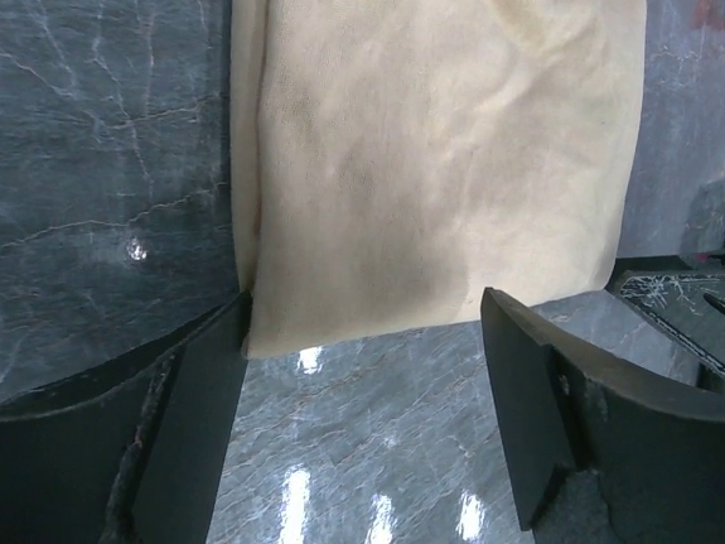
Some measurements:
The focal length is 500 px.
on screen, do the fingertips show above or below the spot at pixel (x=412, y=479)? above
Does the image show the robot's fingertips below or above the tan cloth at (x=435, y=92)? below
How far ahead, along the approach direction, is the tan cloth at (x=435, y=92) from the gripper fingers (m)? 0.060 m
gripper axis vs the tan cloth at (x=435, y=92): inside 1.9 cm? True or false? false
